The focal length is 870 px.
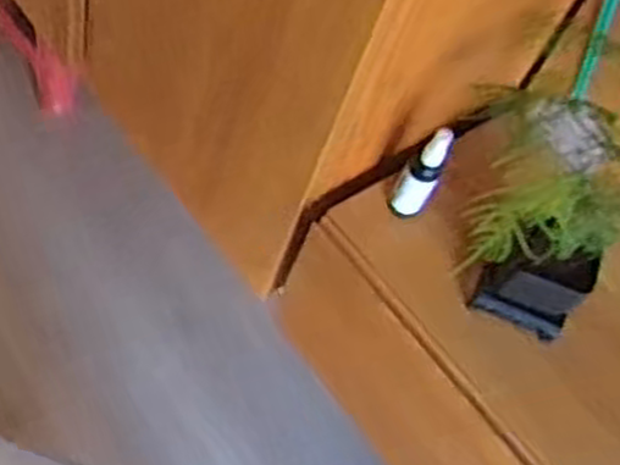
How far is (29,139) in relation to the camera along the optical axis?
5.486ft

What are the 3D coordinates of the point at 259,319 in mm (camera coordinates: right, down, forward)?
(-93, 154, 1553)

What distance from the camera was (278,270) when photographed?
1.221 meters

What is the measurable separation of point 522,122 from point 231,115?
370 mm

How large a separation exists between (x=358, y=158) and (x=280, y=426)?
0.603m

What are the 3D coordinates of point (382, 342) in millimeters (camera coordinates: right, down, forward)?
(80, 133, 1073)

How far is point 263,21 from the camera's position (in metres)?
1.011

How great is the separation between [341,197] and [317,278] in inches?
4.49

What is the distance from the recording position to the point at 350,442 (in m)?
1.482

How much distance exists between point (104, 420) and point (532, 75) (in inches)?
31.21

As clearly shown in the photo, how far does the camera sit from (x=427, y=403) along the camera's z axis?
3.424 feet

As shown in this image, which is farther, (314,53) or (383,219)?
(383,219)

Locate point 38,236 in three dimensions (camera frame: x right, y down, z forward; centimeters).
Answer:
(-49.7, 0.3, 155.2)

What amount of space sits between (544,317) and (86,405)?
75.1 cm

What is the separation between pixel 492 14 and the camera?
1.032m

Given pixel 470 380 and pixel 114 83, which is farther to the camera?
pixel 114 83

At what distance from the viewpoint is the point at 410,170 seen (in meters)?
1.058

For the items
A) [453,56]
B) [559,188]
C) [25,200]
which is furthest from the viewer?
[25,200]

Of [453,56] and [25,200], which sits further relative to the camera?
[25,200]

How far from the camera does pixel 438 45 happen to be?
3.285ft

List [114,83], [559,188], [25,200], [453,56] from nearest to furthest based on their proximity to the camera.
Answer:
1. [559,188]
2. [453,56]
3. [114,83]
4. [25,200]

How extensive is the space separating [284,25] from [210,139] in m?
0.288

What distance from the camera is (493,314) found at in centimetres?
106.4
